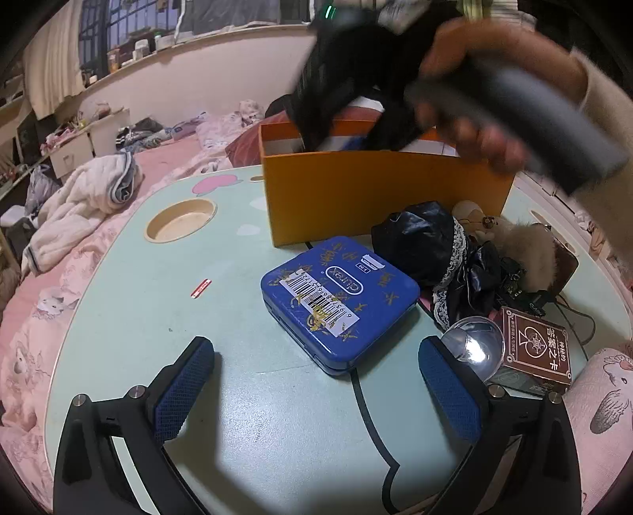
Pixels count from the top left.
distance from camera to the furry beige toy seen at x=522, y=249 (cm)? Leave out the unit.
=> 12
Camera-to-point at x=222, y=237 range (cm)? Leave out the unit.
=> 18
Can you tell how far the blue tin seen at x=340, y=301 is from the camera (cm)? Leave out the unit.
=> 11
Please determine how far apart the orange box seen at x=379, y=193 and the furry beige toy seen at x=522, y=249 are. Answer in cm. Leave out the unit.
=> 11
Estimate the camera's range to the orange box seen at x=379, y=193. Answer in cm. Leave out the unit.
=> 16
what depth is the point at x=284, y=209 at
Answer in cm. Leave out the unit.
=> 16
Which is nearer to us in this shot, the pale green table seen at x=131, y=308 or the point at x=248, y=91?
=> pale green table seen at x=131, y=308
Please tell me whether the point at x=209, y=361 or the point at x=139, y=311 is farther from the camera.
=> point at x=139, y=311
